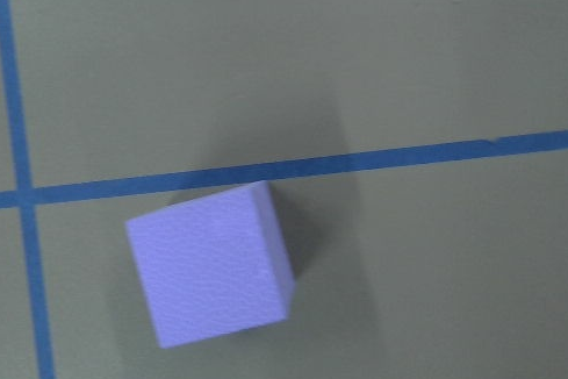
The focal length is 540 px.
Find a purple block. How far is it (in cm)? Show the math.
Location: (209, 254)
Opposite edges: (195, 200), (231, 331)
Size in the image = sqrt((231 - 195)^2 + (331 - 200)^2) = 136 px
Physical size ≈ 6.2 cm
Depth = focal length * physical size / size in the image = 540 * 6.2 / 136 = 24.6 cm
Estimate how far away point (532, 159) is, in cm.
28.9
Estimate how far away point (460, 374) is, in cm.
29.1
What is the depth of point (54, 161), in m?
0.316
